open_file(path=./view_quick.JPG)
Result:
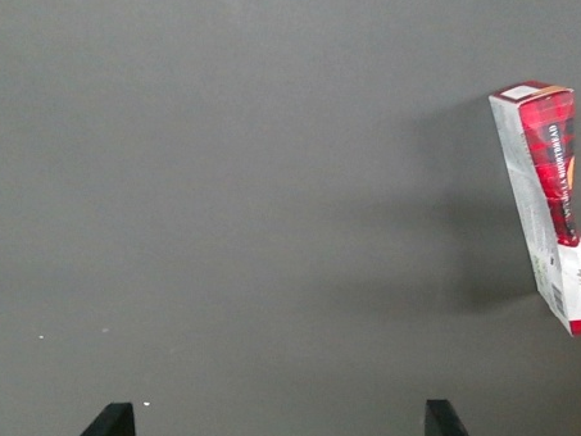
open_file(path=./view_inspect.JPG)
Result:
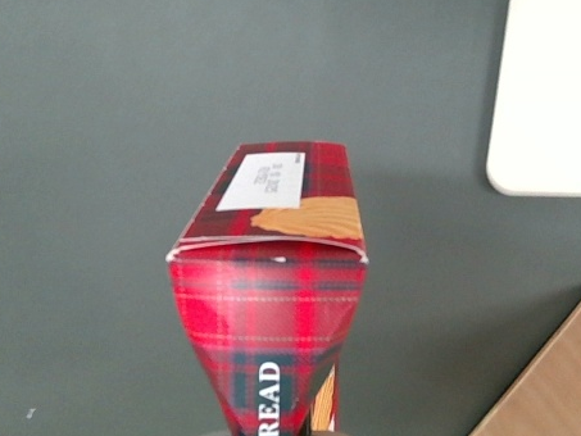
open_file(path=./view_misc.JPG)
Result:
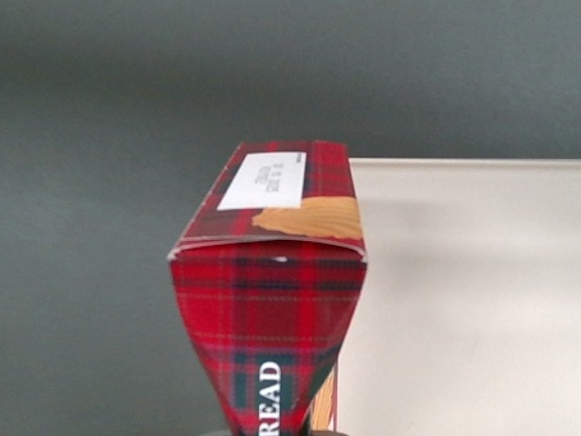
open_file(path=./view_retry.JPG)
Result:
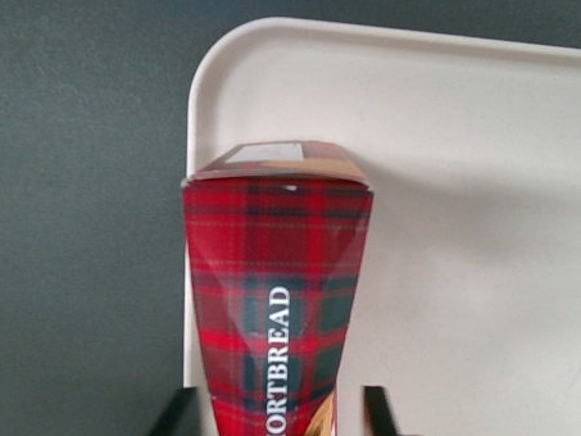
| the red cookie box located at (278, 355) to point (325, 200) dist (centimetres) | 4 |
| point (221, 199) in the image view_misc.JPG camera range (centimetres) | 12 |
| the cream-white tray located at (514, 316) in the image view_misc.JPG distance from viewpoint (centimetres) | 37 |
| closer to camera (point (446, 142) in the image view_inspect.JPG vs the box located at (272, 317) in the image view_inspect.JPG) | box located at (272, 317) in the image view_inspect.JPG |
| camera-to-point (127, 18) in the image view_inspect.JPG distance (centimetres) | 50 |
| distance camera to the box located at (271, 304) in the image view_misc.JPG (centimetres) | 10 |
